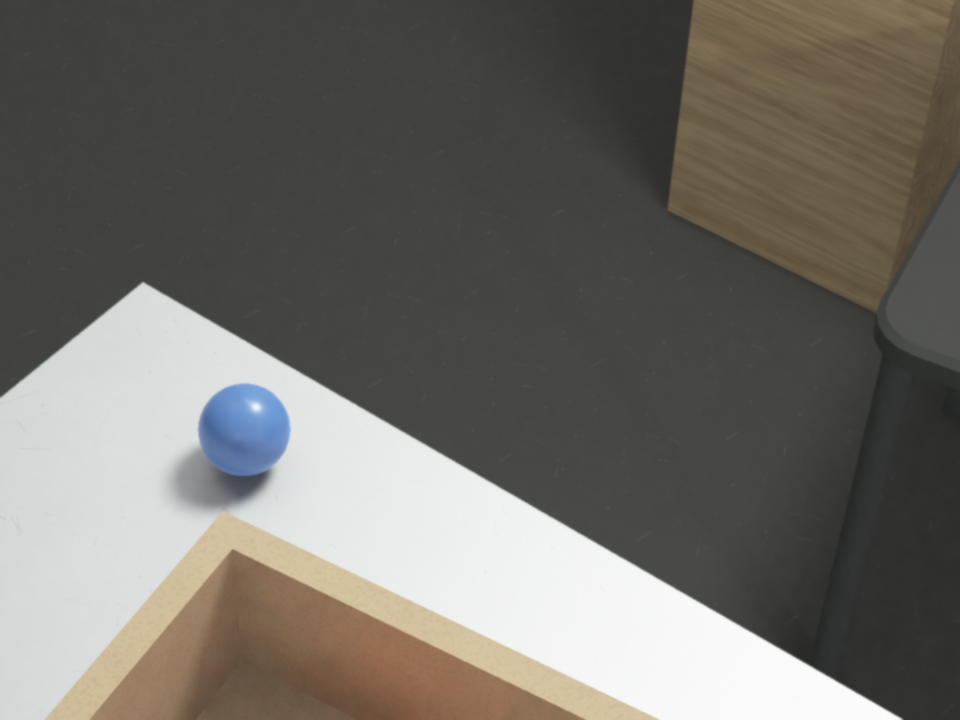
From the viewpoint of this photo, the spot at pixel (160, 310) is 100.2 cm away.
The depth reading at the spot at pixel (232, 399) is 91.1 cm.
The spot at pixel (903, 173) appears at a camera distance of 216.7 cm.
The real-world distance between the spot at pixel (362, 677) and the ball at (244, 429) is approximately 13.5 cm.
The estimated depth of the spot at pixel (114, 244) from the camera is 235.0 cm.
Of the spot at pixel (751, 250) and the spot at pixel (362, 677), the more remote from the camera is the spot at pixel (751, 250).
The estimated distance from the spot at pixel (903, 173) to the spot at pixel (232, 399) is 137.9 cm.
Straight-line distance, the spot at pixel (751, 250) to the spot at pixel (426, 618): 162.2 cm.
